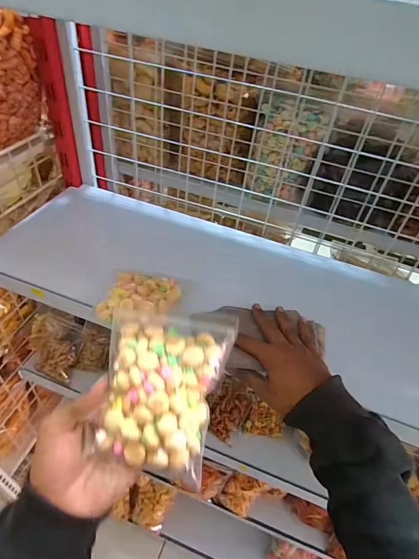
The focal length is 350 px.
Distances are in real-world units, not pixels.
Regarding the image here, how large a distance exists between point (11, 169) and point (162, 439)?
0.554 m

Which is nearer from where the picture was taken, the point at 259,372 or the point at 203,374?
the point at 203,374

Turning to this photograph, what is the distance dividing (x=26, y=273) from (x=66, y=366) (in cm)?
24.6

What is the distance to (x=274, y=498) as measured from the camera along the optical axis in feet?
2.889

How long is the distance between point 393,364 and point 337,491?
265 mm

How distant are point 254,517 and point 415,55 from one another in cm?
109.9

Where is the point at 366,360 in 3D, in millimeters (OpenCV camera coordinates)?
(251, 129, 554)

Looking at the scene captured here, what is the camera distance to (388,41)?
2.339ft

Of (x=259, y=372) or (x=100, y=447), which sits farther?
(x=259, y=372)

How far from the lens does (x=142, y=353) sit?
0.982 ft

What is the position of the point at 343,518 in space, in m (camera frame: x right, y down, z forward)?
(0.123, 0.220, 0.320)

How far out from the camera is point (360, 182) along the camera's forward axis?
62.4 centimetres

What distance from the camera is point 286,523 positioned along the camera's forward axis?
843 mm

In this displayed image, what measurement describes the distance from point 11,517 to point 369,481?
1.010ft

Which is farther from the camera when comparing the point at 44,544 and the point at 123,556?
the point at 123,556

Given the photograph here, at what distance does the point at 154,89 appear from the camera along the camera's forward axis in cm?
64.7

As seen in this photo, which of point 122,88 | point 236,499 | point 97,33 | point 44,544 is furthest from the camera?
point 236,499

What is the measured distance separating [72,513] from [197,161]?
24.66 inches

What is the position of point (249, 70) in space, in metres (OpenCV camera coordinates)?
(0.065, -0.336, 0.558)

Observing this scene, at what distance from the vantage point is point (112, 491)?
289 millimetres

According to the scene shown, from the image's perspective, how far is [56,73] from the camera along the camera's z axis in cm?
57.1

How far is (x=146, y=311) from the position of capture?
430 millimetres

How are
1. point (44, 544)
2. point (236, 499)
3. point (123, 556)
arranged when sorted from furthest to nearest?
point (123, 556) → point (236, 499) → point (44, 544)
